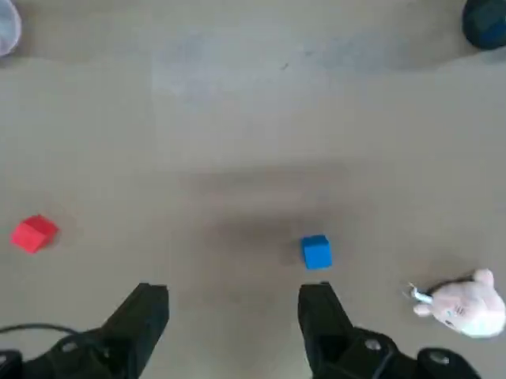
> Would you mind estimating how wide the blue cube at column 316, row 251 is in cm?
3.6
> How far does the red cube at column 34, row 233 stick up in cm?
3.4
